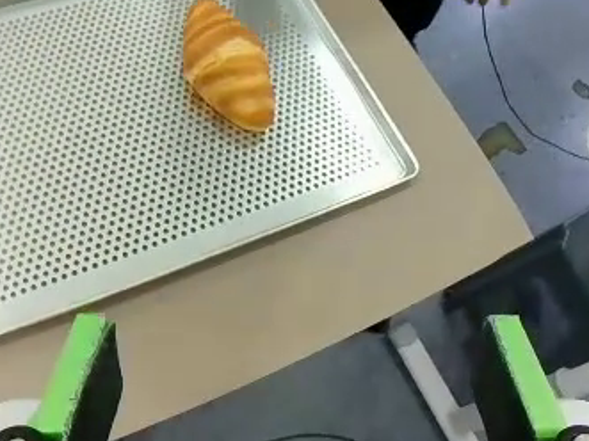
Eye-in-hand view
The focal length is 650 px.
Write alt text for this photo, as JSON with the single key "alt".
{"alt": "A croissant on a perforated tray on a tan table, with green-tipped gripper fingers at the lower edges"}
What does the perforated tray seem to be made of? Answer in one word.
Metal
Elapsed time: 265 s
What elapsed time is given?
The elapsed time given is 265 seconds.
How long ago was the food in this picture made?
The photo can't show how long ago it was made.
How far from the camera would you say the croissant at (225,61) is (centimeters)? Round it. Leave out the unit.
53
